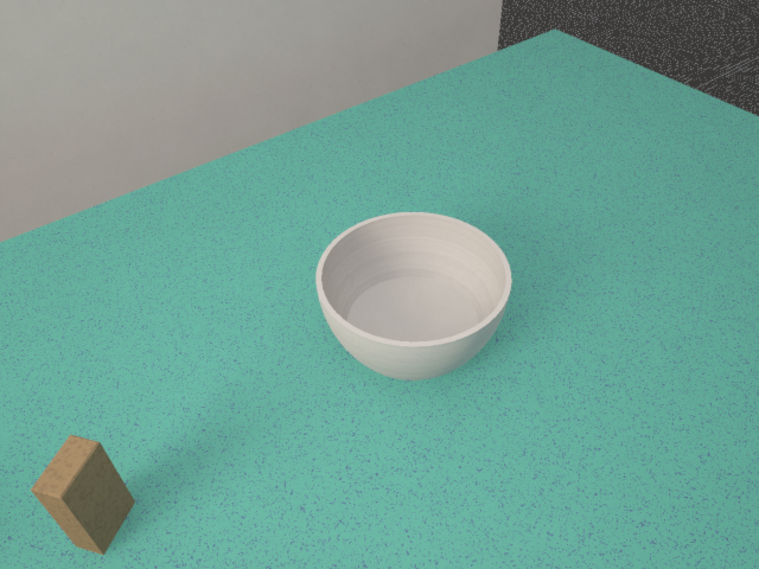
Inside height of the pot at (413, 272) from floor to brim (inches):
2
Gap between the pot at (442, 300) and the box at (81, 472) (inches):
5
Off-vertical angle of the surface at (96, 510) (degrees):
0
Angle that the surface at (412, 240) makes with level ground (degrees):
77
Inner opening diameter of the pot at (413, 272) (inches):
4
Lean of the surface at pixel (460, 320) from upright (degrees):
90
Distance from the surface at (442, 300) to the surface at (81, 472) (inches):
9
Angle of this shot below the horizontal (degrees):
44
